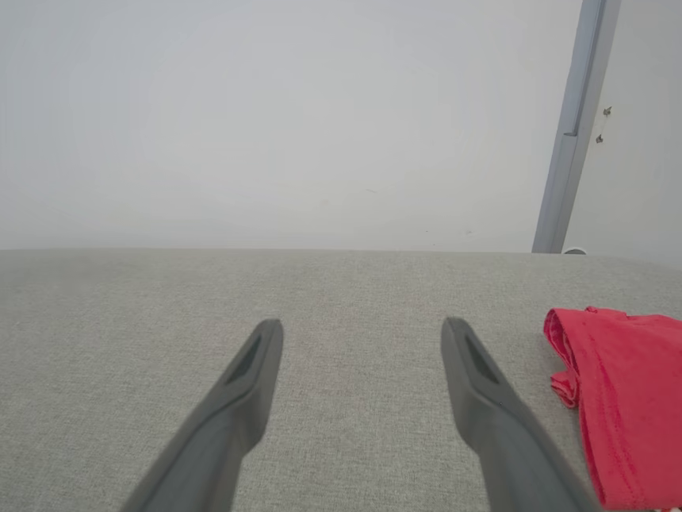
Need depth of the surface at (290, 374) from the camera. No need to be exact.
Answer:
29 centimetres
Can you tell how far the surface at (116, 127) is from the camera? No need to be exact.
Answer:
62 centimetres
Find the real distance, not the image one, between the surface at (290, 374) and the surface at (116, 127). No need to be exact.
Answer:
55 centimetres
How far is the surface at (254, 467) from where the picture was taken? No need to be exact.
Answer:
23 centimetres
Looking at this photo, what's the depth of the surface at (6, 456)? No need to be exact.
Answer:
25 centimetres
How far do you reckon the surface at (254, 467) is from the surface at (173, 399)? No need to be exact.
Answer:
9 centimetres
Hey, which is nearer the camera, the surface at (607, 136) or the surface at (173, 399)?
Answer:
the surface at (173, 399)
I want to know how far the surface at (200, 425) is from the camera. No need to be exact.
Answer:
7 centimetres
